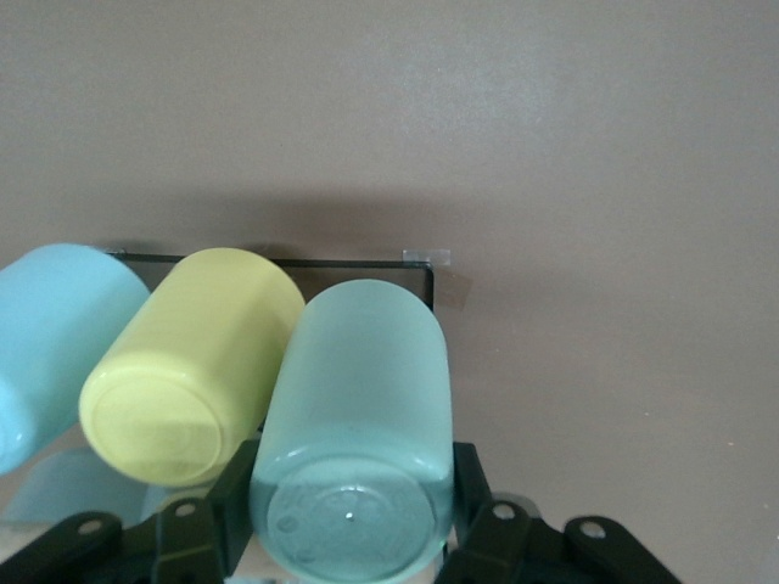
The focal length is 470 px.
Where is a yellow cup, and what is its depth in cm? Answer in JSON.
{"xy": [179, 389], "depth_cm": 15.1}
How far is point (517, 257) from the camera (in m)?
0.303
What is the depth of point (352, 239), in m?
0.301
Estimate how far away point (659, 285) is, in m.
0.307
